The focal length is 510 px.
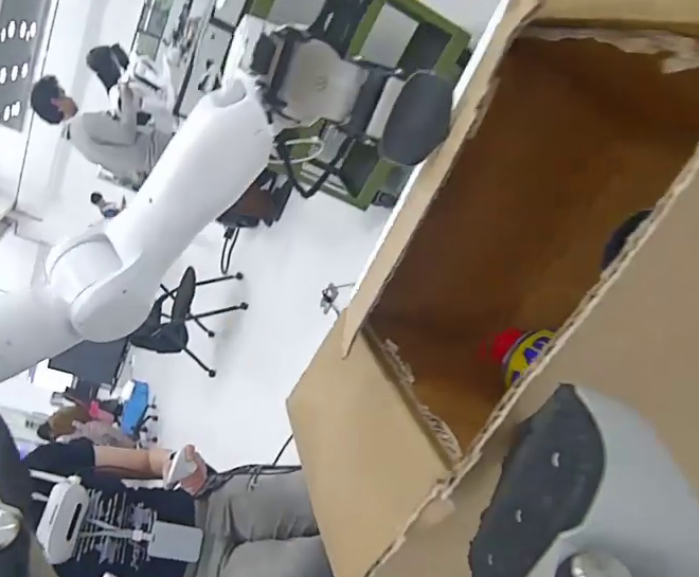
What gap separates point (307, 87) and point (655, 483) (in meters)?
0.357

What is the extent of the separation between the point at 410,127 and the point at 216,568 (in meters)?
0.921

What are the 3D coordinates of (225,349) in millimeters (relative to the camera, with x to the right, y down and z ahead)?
(-844, 406, 3286)

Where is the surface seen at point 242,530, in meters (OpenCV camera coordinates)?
(-0.225, 0.508, 0.976)

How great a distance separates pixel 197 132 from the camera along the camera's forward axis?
1.554ft

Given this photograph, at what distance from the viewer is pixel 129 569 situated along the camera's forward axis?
89.4 centimetres

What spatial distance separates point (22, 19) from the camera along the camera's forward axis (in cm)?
557.2

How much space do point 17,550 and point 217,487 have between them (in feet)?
3.584

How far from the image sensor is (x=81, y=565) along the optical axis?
2.796ft

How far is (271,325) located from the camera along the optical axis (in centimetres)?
275.3

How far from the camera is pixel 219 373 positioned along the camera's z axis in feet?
10.598

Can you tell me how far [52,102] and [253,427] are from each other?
6.931 feet

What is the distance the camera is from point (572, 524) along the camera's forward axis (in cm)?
7.4

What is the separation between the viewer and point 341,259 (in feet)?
7.714

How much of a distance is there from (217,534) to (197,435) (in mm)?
2350

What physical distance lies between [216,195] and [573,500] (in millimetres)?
462

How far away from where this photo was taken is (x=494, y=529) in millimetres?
90

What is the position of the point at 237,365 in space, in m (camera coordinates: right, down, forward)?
(-0.690, 0.466, 2.985)
